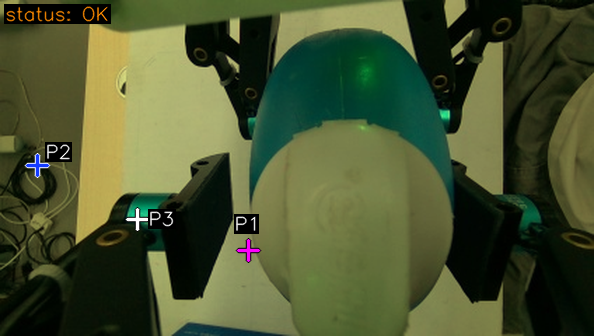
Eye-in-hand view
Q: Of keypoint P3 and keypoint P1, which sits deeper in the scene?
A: Keypoint P1 is further away.
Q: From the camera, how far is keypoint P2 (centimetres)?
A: I'd estimate 120.9 cm.
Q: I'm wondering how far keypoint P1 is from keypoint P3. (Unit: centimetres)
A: About 33.4 cm.
